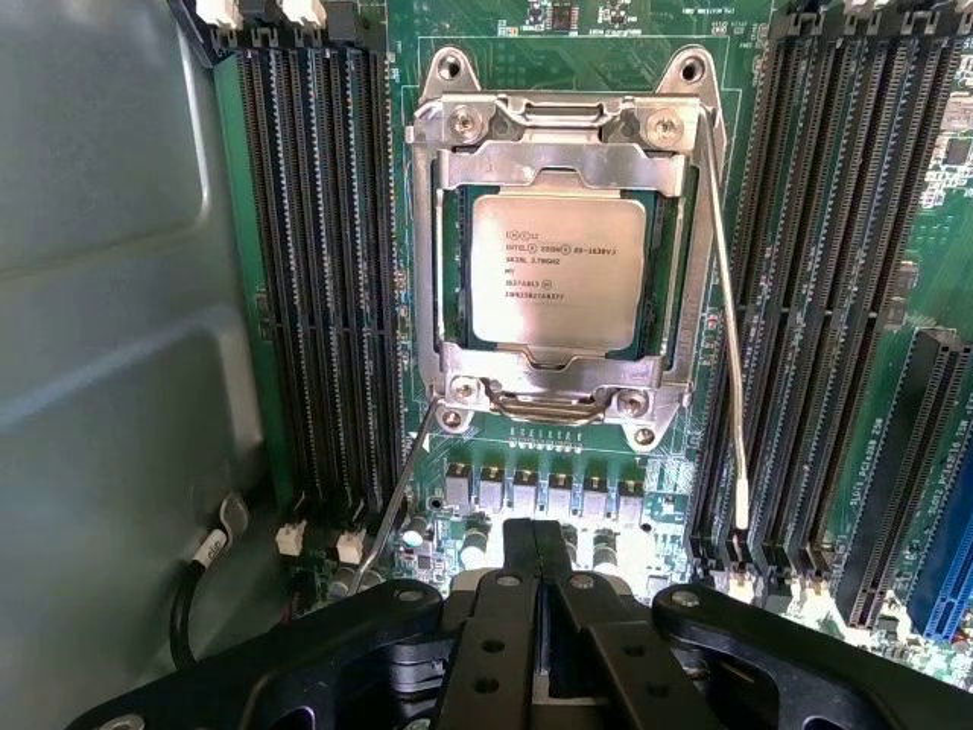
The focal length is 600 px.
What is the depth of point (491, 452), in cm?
18.5
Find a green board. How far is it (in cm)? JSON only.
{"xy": [456, 32], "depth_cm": 14.2}
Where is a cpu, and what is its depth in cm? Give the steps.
Location: (557, 269)
Opposite edges: (470, 269), (642, 279)
Apparent size = √((642 - 470)² + (279 - 269)²) = 172 px
Real size ≈ 4.3 cm
Depth = focal length × real size / apparent size = 600 × 4.3 / 172 = 15.0 cm
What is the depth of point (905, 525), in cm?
16.5
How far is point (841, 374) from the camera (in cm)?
15.5
